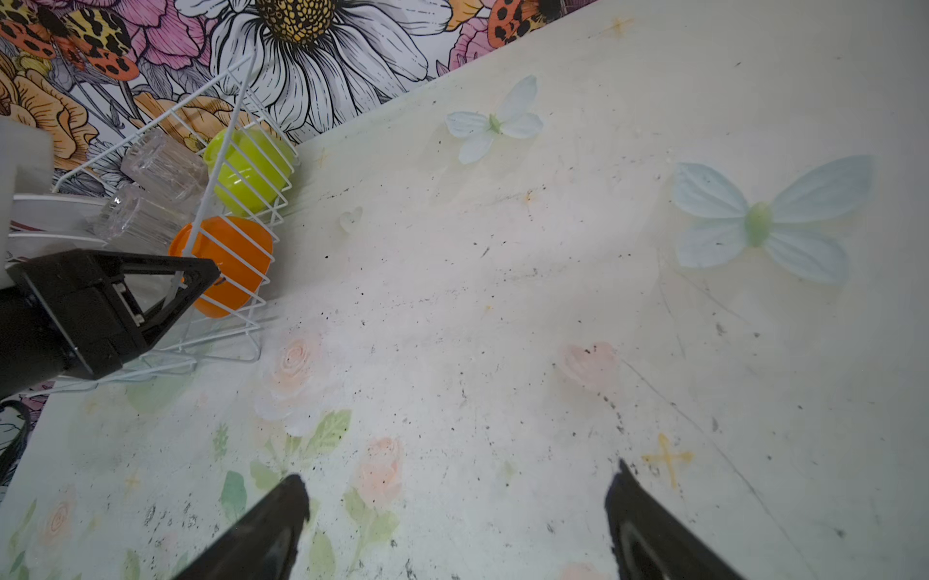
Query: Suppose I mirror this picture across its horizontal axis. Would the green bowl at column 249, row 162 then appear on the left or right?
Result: Left
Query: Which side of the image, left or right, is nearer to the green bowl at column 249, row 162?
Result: Left
